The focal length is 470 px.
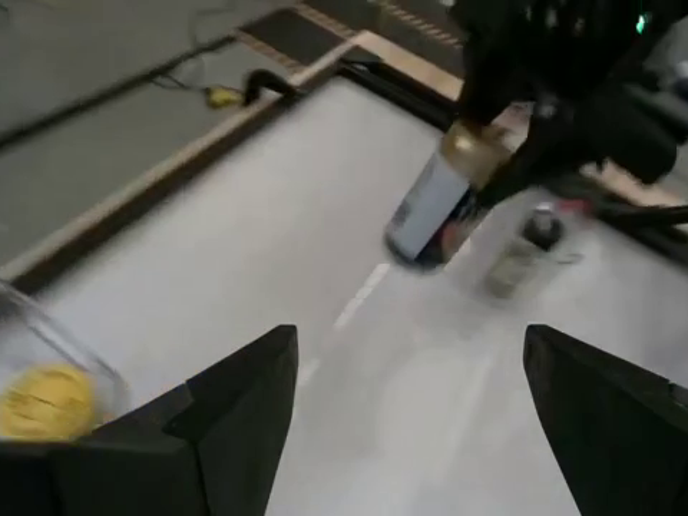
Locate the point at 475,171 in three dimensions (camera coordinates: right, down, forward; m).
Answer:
(0.088, -0.058, 0.305)

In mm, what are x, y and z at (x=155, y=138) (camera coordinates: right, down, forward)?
(-684, -435, 1729)

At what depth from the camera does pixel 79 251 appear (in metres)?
0.45

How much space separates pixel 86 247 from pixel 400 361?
32.3 cm

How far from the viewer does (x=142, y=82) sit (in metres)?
1.90

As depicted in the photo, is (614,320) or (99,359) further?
(614,320)

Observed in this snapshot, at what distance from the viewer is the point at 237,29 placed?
2277mm

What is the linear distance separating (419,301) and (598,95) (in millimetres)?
308

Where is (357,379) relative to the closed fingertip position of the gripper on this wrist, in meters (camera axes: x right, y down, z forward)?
(-0.003, 0.095, 0.331)

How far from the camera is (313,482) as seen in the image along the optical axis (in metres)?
0.38

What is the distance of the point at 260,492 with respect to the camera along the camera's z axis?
84 millimetres

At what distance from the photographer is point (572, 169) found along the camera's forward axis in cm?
29.4

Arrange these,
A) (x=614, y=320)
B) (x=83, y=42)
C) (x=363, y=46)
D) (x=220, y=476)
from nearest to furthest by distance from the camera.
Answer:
(x=220, y=476) < (x=614, y=320) < (x=363, y=46) < (x=83, y=42)

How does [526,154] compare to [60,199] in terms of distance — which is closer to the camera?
[526,154]

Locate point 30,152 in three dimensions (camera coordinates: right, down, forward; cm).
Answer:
(-101.7, -34.2, 156.1)

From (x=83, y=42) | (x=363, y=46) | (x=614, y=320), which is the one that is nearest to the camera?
(x=614, y=320)

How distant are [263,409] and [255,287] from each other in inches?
15.77

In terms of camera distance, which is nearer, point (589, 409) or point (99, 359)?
point (589, 409)

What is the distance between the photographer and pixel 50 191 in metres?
1.49

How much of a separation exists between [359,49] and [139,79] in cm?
143.8

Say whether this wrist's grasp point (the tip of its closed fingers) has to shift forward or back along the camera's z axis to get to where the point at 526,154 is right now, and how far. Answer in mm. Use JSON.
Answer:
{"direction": "forward", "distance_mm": 172}

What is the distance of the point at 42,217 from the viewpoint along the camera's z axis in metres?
1.43

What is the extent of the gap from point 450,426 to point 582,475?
0.38 meters

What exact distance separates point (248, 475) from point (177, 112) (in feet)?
6.43

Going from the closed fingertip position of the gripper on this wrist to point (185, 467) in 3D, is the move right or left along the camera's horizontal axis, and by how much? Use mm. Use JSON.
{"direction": "left", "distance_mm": 36}

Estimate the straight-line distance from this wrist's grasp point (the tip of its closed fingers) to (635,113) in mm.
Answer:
200

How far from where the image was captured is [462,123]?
0.33 metres
